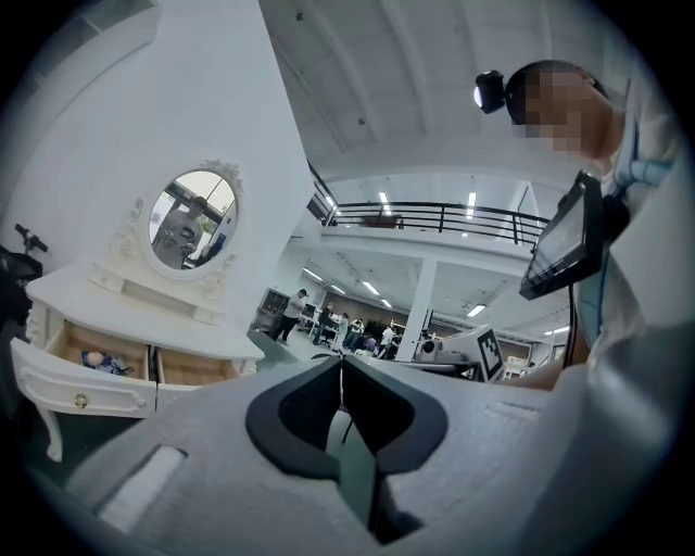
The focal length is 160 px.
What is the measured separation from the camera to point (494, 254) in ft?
6.764

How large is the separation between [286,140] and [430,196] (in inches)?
194.61

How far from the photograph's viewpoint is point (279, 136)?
3.094ft

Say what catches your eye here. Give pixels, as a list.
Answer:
- table (121, 314)

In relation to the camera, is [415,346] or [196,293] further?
[415,346]

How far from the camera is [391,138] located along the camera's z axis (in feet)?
12.203

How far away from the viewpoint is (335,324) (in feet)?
15.428

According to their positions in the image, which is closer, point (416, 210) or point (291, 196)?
point (291, 196)

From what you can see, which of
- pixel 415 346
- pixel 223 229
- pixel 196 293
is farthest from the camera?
pixel 415 346

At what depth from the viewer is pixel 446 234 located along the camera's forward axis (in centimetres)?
246.7

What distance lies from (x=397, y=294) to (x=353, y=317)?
1.462m

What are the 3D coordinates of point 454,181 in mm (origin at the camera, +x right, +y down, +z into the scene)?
(3214, -2758, 3878)

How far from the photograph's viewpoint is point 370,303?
4787mm

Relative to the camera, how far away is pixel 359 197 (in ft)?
18.151

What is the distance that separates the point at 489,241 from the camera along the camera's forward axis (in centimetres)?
212.6

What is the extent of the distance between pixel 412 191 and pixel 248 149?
5156 mm

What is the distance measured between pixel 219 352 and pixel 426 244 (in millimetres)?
2924

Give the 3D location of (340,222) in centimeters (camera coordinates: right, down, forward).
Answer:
(-9.4, -133.2, 391.3)
